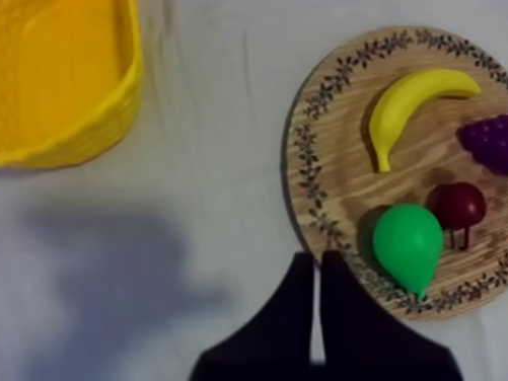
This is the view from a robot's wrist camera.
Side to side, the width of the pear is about 0.066 metres.
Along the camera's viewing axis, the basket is 0.341 metres out.
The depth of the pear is 0.343 metres.
